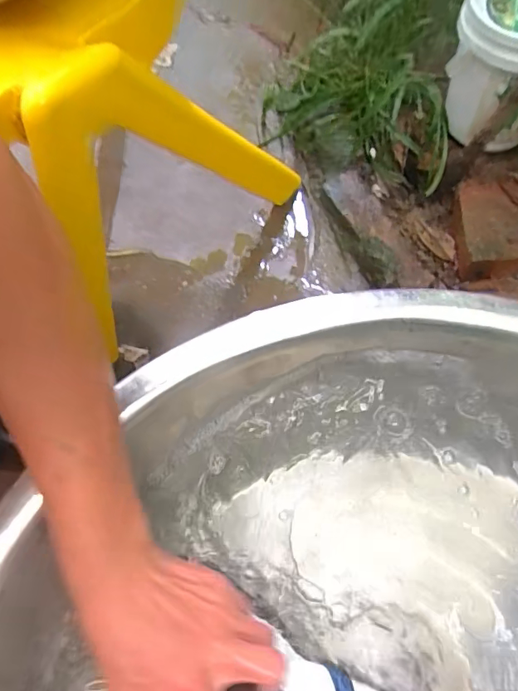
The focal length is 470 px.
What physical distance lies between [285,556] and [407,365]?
7.43 inches

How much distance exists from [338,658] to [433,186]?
494 millimetres

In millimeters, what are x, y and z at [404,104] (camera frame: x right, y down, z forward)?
(173, -280, 600)

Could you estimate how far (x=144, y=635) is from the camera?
0.816ft

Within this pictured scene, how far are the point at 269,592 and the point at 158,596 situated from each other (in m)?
0.11

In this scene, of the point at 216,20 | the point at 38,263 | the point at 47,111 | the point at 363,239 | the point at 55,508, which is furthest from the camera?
the point at 216,20

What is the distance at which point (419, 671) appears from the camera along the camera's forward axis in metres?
0.33

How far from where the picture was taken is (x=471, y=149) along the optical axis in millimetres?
528

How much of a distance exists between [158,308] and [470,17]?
42.9 cm

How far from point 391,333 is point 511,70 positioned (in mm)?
311

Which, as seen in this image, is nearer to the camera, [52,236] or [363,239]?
[52,236]

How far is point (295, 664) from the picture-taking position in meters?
0.32

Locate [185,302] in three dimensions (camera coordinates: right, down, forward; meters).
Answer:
(-0.087, -0.048, 0.579)

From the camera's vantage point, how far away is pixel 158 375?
1.151 feet

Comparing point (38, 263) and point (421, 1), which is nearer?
point (38, 263)

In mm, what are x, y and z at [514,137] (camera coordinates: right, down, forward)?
(283, -226, 552)

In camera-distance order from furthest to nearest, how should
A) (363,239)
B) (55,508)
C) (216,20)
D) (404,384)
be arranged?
(216,20)
(363,239)
(404,384)
(55,508)

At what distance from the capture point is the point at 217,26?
30.61 inches

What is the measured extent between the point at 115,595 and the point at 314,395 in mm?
224

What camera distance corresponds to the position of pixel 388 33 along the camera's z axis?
0.61 metres

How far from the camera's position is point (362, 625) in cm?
34.0

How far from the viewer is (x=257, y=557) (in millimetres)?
364

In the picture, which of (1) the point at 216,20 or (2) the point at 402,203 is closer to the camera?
(2) the point at 402,203
